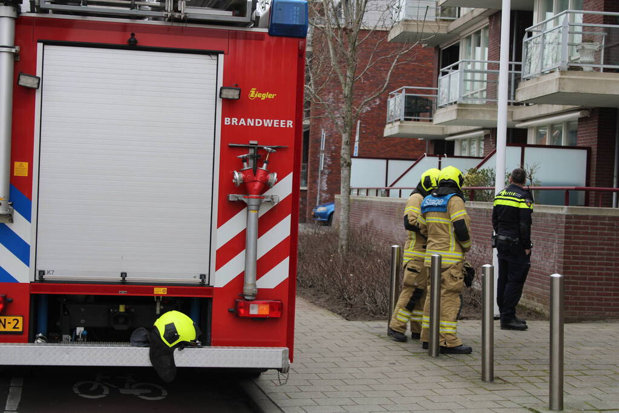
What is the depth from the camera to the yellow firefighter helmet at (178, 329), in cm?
559.8
